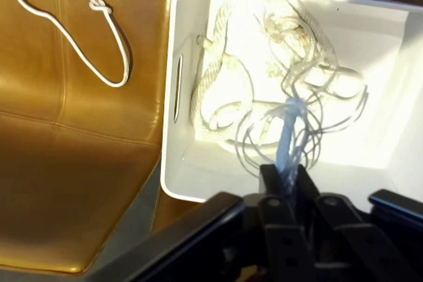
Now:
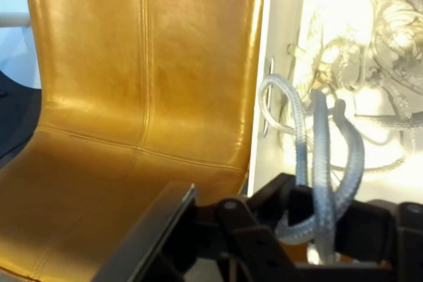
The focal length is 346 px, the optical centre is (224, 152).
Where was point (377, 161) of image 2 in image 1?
[270, 138]
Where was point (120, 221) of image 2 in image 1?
[43, 197]
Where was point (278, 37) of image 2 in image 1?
[186, 36]
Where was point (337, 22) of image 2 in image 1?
[239, 21]
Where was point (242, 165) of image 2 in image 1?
[157, 141]
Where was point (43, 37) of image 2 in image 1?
out of view
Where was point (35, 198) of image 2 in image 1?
out of view
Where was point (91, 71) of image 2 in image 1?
out of view
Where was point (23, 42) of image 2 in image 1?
out of view
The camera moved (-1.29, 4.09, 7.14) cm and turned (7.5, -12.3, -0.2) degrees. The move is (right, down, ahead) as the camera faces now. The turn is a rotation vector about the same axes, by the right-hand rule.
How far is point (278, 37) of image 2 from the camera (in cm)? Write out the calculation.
In image 1: (186, 36)
Lens distortion: small
Corrected for the turn = (186, 36) rotated by (-7.5, 12.3, 0.2) degrees = (261, 85)
Disparity in y = 85 - 37 = 48 px
Pixels from centre = 85 - 152 = -67 px
Depth = (focal length * move down - pixels from centre * move ahead) / disparity = (346 * 4.09 - (-67) * 7.14) / 48 = (1415.14 - (-478.38)) / 48 = 1893.52 / 48 = 39.4 cm
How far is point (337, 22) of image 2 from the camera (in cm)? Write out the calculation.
In image 1: (239, 21)
Lens distortion: small
Corrected for the turn = (239, 21) rotated by (-7.5, 12.3, 0.2) degrees = (314, 68)
Disparity in y = 68 - 22 = 46 px
Pixels from centre = 68 - 152 = -84 px
Depth = (focal length * move down - pixels from centre * move ahead) / disparity = (346 * 4.09 - (-84) * 7.14) / 46 = (1415.14 - (-599.76)) / 46 = 2014.9 / 46 = 43.8 cm
